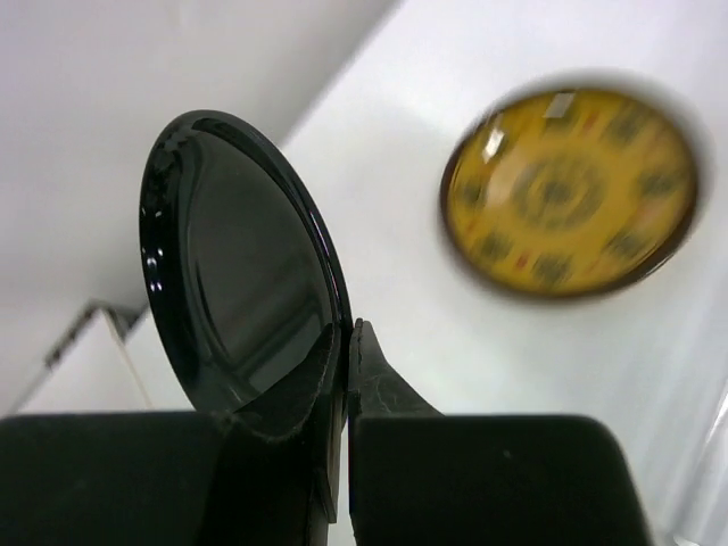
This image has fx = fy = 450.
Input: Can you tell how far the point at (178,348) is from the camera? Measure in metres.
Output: 0.208 m
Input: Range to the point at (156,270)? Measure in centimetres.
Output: 20.6 cm
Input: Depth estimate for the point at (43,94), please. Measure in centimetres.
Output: 32.4 cm
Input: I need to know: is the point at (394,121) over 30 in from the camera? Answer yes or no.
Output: no
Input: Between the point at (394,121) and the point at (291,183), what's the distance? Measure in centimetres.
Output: 24.5 cm
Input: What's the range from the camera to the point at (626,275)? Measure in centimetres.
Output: 24.9 cm
